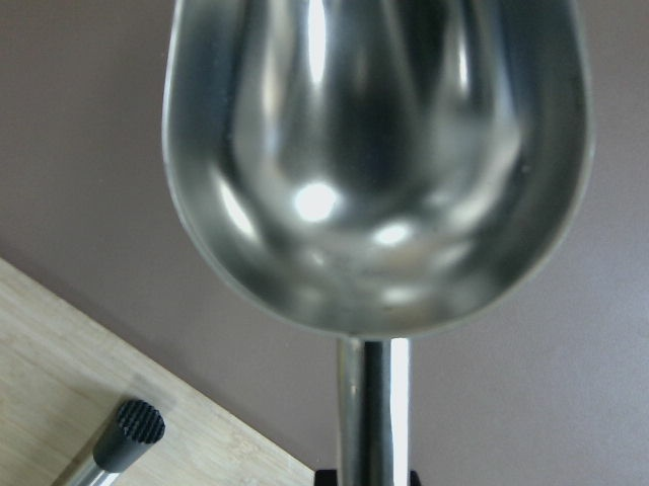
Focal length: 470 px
the surface at (321, 348) depth	30.6 centimetres
farther one between the surface at (497, 115) and the surface at (123, 393)	The surface at (123, 393)
straight-line distance the surface at (73, 179) to the surface at (321, 348)	18.1 centimetres
farther from lens, the surface at (440, 449) or the surface at (73, 179)	The surface at (440, 449)
distance from the surface at (314, 167) to the surface at (14, 174)	23.2 centimetres
camera depth of the surface at (14, 174)	26.7 centimetres
